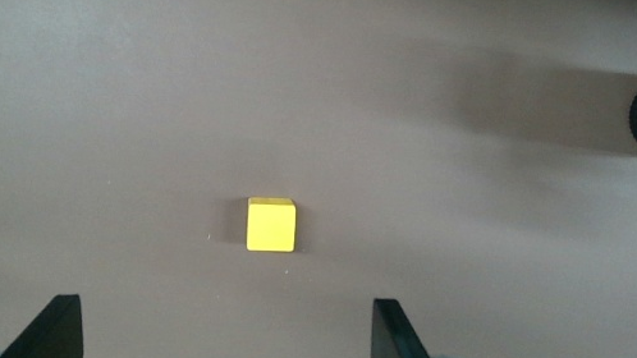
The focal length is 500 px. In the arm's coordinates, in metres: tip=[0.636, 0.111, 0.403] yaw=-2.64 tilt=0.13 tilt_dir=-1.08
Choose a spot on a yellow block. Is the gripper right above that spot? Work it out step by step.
Yellow block: pixel (270, 215)
Where the gripper would land: (251, 188)
Error right in the picture ≈ 0.021 m
Error up in the picture ≈ -0.024 m
Picture right, in the arm's axes = (cos(yaw), sin(yaw)) = (cos(-2.64), sin(-2.64)) = (-0.877, -0.481)
Picture up, in the arm's axes = (-sin(yaw), cos(yaw)) = (0.481, -0.877)
Move = error right × picture right + error up × picture up = 0.021 × (-0.877, -0.481) + (-0.024) × (0.481, -0.877) = (-0.030, 0.011) m
Goal = tip + move = (0.636, 0.111) + (-0.030, 0.011) = (0.606, 0.122) m
Length of the move = √((-0.030)² + 0.011²) = 0.032 m
Lined up (within 0.02 m)? 0.032 ≥ 0.02, so no
